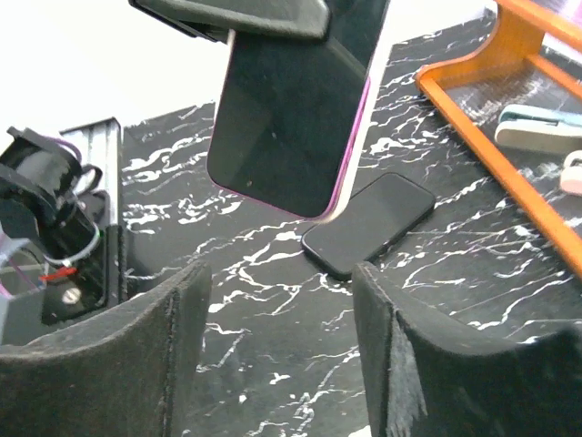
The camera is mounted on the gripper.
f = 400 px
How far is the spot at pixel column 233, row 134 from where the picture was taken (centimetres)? Approximately 19.0 cm.
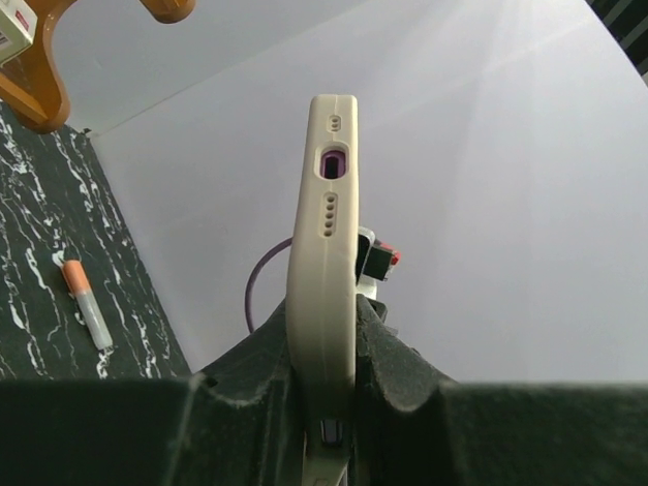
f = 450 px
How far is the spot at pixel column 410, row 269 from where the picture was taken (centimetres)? Approximately 79.6 cm.
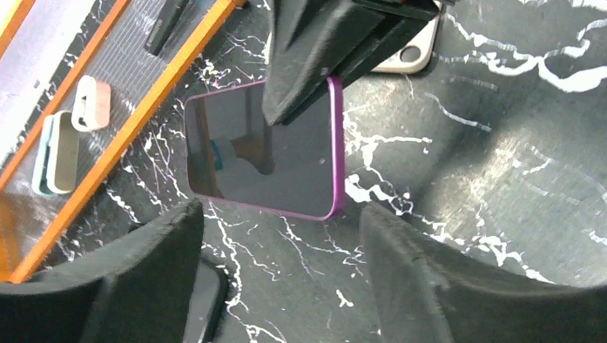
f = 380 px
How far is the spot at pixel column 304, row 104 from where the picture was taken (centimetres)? Approximately 17.7 cm.
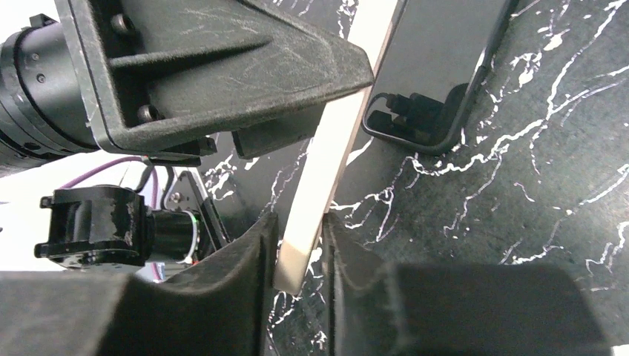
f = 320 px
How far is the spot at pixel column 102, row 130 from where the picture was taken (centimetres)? Approximately 9.3 cm.
